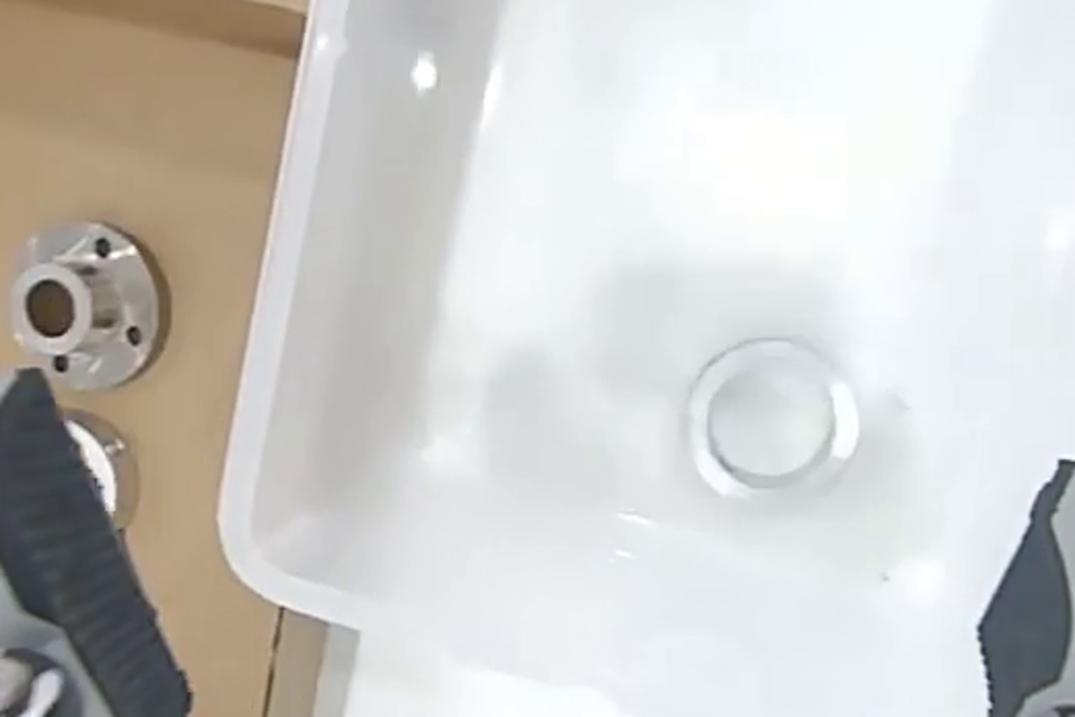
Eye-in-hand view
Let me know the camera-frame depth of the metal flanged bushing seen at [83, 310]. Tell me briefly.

The depth is 304 mm.

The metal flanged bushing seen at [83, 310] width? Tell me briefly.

Looks like 48 mm.

